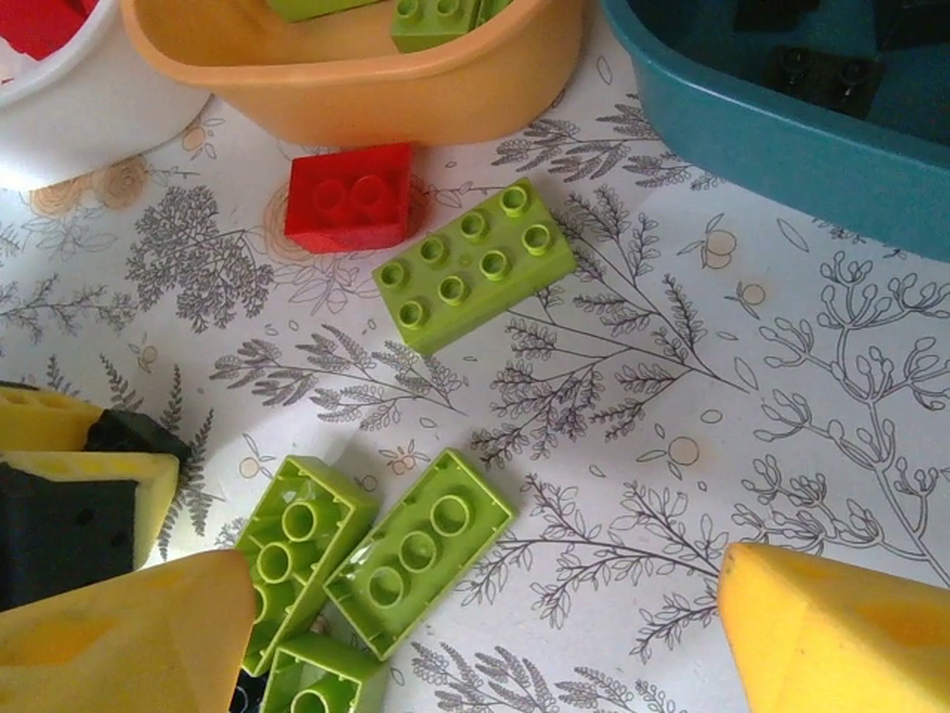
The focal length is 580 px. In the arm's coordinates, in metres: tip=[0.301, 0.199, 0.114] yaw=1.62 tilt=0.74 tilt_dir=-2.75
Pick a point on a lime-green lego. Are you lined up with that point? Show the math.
Lime-green lego: pixel (450, 516)
Going straight down, the gripper lands at: (575, 539)
Gap right in the image ≈ -0.039 m
Gap up in the image ≈ 0.008 m
Image right, in the arm's axes = (cos(yaw), sin(yaw)) = (cos(1.62), sin(1.62)) = (-0.049, 0.999)
Image up, in the arm's axes = (-sin(yaw), cos(yaw)) = (-0.999, -0.049)
Move = gap right * image right + gap up * image up = -0.039 * (-0.049, 0.999) + 0.008 * (-0.999, -0.049) = (-0.006, -0.039) m
Target = tip + move = (0.301, 0.199) + (-0.006, -0.039) = (0.295, 0.160) m
Distance to move = sqrt((-0.006)^2 + (-0.039)^2) = 0.039 m
Lined up (within 0.02 m)? 0.039 >= 0.02, so no
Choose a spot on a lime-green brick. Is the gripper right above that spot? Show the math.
Lime-green brick: pixel (315, 513)
Going straight down, the gripper lands at: (575, 539)
Gap right in the image ≈ -0.082 m
Gap up in the image ≈ 0.010 m
Image right, in the arm's axes = (cos(yaw), sin(yaw)) = (cos(1.62), sin(1.62)) = (-0.049, 0.999)
Image up, in the arm's axes = (-sin(yaw), cos(yaw)) = (-0.999, -0.049)
Move = gap right * image right + gap up * image up = -0.082 * (-0.049, 0.999) + 0.010 * (-0.999, -0.049) = (-0.006, -0.082) m
Target = tip + move = (0.301, 0.199) + (-0.006, -0.082) = (0.295, 0.117) m
Distance to move = sqrt((-0.006)^2 + (-0.082)^2) = 0.082 m
Lined up (within 0.02 m)? 0.082 >= 0.02, so no
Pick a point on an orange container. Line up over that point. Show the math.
Orange container: pixel (328, 80)
Going straight down, the gripper lands at: (575, 539)
Gap right in the image ≈ -0.055 m
Gap up in the image ≈ 0.132 m
Image right, in the arm's axes = (cos(yaw), sin(yaw)) = (cos(1.62), sin(1.62)) = (-0.049, 0.999)
Image up, in the arm's axes = (-sin(yaw), cos(yaw)) = (-0.999, -0.049)
Move = gap right * image right + gap up * image up = -0.055 * (-0.049, 0.999) + 0.132 * (-0.999, -0.049) = (-0.129, -0.061) m
Target = tip + move = (0.301, 0.199) + (-0.129, -0.061) = (0.172, 0.138) m
Distance to move = sqrt((-0.129)^2 + (-0.061)^2) = 0.143 m
Lined up before moving (within 0.02 m)? 0.143 >= 0.02, so no
